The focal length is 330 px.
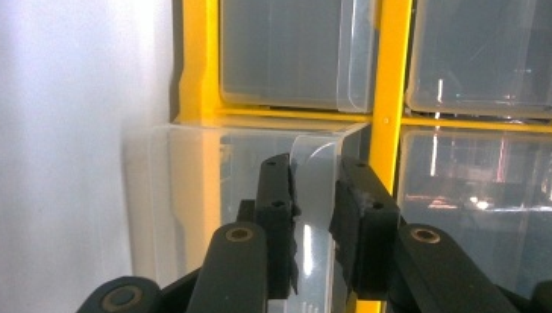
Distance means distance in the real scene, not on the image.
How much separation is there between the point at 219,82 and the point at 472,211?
138 mm

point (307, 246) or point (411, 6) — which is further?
point (411, 6)

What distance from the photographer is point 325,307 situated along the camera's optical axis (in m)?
0.095

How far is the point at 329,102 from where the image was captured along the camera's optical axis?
0.509ft

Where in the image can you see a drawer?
(210, 204)

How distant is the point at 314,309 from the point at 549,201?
107 mm

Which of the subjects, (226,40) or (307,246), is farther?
(226,40)

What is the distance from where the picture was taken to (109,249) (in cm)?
15.3

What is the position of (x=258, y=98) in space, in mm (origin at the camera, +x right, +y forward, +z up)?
(-9, 171, 30)

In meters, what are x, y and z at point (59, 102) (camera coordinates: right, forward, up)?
(-0.082, 0.125, 0.020)

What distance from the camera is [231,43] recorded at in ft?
0.566

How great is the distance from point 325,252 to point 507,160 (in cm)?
9.5

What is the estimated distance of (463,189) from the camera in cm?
14.2

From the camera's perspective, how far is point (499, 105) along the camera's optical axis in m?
0.132

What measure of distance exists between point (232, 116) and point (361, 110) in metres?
0.068

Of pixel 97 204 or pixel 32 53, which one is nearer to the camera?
pixel 32 53

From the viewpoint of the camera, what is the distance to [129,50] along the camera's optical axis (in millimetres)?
153

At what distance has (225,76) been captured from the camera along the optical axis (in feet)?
0.579
